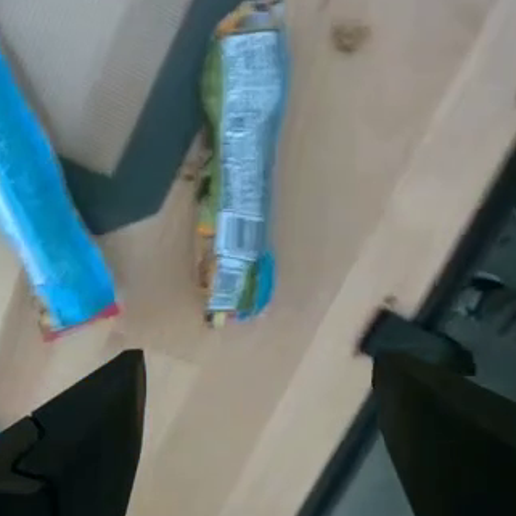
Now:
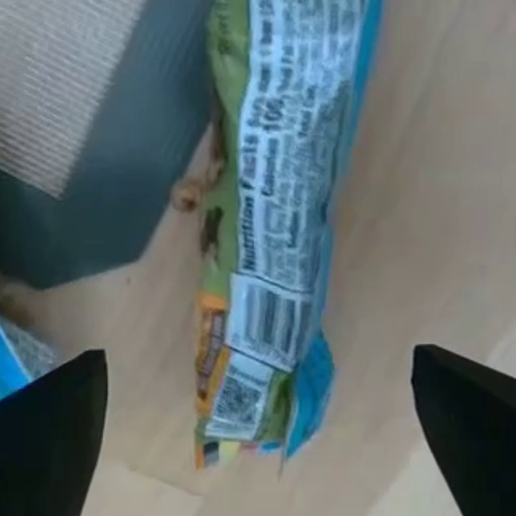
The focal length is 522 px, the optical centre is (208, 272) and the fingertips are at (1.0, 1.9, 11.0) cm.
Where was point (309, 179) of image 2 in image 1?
[258, 156]
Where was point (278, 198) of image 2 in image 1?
[243, 167]
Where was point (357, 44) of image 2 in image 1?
[278, 88]
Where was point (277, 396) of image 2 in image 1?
[248, 277]
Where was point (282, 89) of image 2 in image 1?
[243, 112]
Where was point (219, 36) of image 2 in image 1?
[207, 87]
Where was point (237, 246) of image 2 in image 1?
[220, 196]
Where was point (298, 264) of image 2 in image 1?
[255, 201]
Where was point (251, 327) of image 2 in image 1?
[230, 240]
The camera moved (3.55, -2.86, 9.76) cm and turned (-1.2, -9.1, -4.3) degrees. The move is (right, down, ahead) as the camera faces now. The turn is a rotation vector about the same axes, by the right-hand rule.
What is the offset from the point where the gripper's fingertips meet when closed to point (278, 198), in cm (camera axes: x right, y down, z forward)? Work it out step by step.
Match in image 1: (243, 167)
Lens distortion: small
Corrected for the turn = (243, 167) rotated by (1.2, 9.1, 4.3) degrees = (337, 159)
Disparity in x = 337 - 278 = 59 px
Pixels from centre = 337 - 208 = 129 px
Depth = (focal length · move right - pixels from centre · move ahead) / disparity = (522 · 3.55 - 129 · 9.76) / 59 = (1853.1 - 1259.04) / 59 = 594.06 / 59 = 10.1 cm
Right of the camera = (x - centre x) · depth / focal length = (278 - 208) · 10.1 / 522 = 1.4 cm
Down from the camera = (y - centre y) · depth / focal length = (198 - 272) · 10.1 / 522 = -1.4 cm
From the fingertips = (right, down, depth) - fingertips = (1.4, -1.4, 10.1) - (1.0, 1.9, 11.0) = (0.4, -3.3, -0.9) cm
Would closing now pinch that exact spot? no
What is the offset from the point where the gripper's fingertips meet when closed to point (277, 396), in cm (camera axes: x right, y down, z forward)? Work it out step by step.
Match in image 1: (248, 277)
Lens distortion: small
Corrected for the turn = (248, 277) rotated by (1.2, 9.1, 4.3) degrees = (333, 272)
Disparity in y = 272 - 396 = -124 px
Pixels from centre = 272 - 272 = 0 px
Depth = (focal length · move down - pixels from centre · move ahead) / disparity = (522 · (-2.86) - 0 · 9.76) / (-124) = (-1492.92 - 0) / (-124) = -1492.92 / (-124) = 12.0 cm
Right of the camera = (x - centre x) · depth / focal length = (277 - 208) · 12.0 / 522 = 1.6 cm
Down from the camera = (y - centre y) · depth / focal length = (396 - 272) · 12.0 / 522 = 2.9 cm
From the fingertips = (right, down, depth) - fingertips = (1.6, 2.9, 12.0) - (1.0, 1.9, 11.0) = (0.6, 1.0, 1.0) cm
Would closing now pinch that exact spot? maybe
